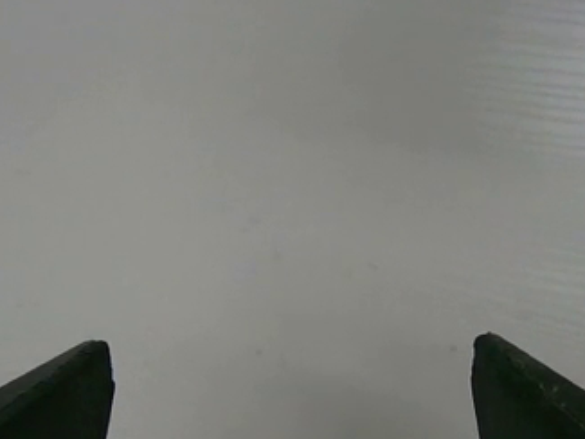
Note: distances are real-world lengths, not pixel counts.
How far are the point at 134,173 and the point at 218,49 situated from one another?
0.071 metres

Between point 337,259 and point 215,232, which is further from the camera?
point 215,232

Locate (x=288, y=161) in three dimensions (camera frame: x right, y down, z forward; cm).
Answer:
(-0.1, -2.5, 30.8)

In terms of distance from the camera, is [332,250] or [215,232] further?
[215,232]

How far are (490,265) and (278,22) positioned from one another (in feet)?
0.447

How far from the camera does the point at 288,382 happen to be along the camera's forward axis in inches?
12.12

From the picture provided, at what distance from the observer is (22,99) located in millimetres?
368

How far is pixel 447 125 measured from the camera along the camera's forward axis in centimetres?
28.0

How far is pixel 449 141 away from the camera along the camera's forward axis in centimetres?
28.0

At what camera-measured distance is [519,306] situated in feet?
0.881

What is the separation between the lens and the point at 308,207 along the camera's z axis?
11.96 inches

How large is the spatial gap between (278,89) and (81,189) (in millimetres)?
114

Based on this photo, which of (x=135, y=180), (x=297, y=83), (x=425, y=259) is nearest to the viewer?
(x=425, y=259)

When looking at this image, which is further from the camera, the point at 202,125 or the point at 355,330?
the point at 202,125

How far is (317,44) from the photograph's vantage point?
302 mm

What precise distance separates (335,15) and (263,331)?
0.138m

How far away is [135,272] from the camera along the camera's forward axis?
1.115 ft

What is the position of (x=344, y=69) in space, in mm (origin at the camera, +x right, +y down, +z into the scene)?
(22, -62, 298)

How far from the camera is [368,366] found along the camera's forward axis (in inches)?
11.54

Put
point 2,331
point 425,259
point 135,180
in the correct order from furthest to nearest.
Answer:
point 2,331, point 135,180, point 425,259

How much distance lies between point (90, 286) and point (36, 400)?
0.819 ft

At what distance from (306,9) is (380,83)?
46mm

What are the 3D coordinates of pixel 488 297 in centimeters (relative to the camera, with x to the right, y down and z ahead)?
(7.6, 3.1, 27.3)
